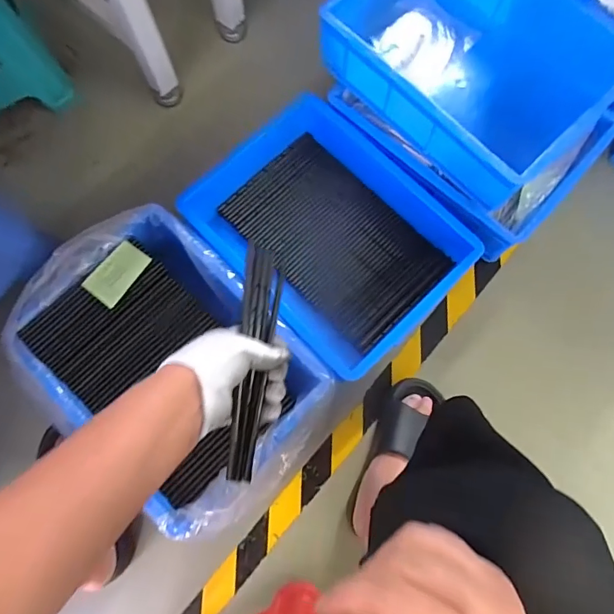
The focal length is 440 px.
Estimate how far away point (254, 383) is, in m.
0.401
